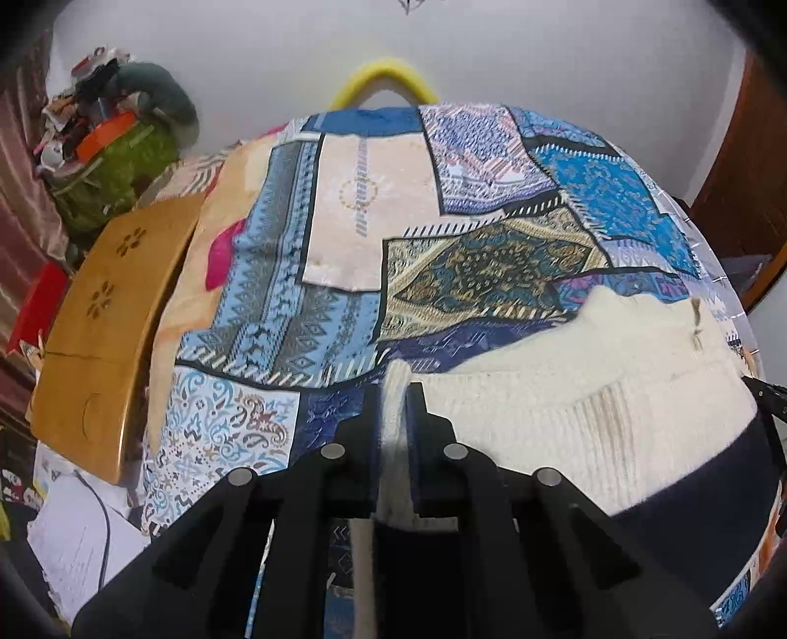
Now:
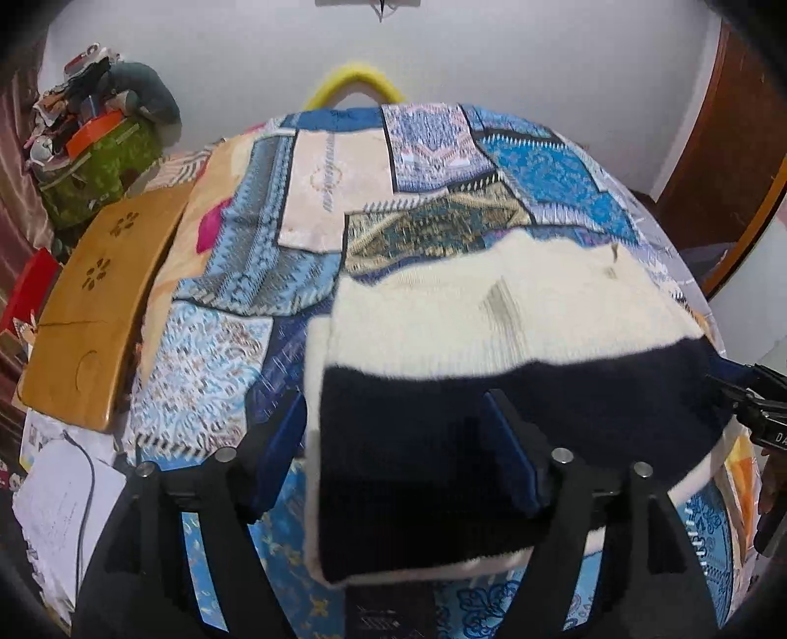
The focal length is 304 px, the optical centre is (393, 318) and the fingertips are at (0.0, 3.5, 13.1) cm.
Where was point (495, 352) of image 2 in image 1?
[601, 486]
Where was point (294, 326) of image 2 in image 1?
[326, 405]
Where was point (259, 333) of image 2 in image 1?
[283, 413]
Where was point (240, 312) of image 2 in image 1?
[259, 381]
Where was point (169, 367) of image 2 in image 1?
[178, 453]
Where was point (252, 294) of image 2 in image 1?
[272, 354]
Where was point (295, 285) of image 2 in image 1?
[326, 343]
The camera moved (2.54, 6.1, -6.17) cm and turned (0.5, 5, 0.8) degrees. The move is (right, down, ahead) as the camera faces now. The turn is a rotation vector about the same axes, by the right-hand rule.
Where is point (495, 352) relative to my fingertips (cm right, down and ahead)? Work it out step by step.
Match in image 1: (601, 486)
Lens distortion: too large to triangulate
Depth ≈ 17.3 cm
Right of the camera ≈ 6.1 cm
Down from the camera ≈ 2.1 cm
From the fingertips = (right, down, depth) − fingertips = (6.1, 2.1, 17.3) − (0.0, 3.5, 13.1) = (6.1, -1.4, 4.2) cm
Between the fingers? no
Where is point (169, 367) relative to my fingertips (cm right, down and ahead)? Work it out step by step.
Match in image 1: (178, 453)
Lens distortion: too large to triangulate
Depth ≈ 21.3 cm
Right of the camera ≈ -19.9 cm
Down from the camera ≈ 4.4 cm
From the fingertips = (right, down, depth) − fingertips = (-19.9, 4.4, 21.3) − (0.0, 3.5, 13.1) = (-19.9, 0.9, 8.2) cm
Between the fingers? no
